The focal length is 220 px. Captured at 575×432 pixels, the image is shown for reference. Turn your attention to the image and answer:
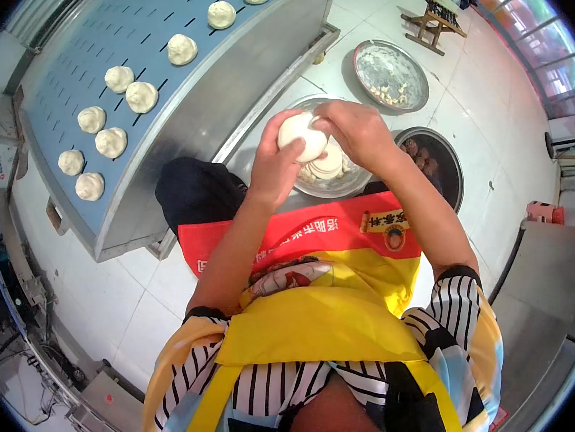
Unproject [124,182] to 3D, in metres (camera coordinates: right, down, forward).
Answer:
(-0.311, -0.064, 0.333)

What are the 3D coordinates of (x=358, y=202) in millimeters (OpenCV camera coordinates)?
(170, -32, 512)

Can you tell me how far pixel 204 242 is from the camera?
0.39m

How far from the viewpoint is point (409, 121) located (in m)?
0.85

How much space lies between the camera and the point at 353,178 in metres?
0.82

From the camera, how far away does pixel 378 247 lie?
46.4 centimetres

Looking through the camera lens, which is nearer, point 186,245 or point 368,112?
point 368,112

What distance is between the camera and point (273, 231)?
52.9cm

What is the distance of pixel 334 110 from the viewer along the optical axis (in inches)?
8.52

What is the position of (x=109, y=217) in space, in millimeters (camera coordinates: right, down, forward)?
(-361, 5, 338)

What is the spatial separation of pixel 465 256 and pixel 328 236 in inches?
12.37

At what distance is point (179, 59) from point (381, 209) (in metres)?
0.57

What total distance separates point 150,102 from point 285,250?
43.3 cm

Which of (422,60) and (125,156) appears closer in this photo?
(125,156)

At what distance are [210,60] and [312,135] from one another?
269 mm

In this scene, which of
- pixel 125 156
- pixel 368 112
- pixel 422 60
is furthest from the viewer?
pixel 422 60

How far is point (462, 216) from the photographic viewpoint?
36.87 inches

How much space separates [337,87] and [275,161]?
766mm

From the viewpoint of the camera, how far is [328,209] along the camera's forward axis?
0.53m

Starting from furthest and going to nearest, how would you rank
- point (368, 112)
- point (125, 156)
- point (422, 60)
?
point (422, 60) > point (125, 156) > point (368, 112)

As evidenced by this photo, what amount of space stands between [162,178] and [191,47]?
28.6 cm

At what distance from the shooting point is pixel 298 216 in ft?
1.80
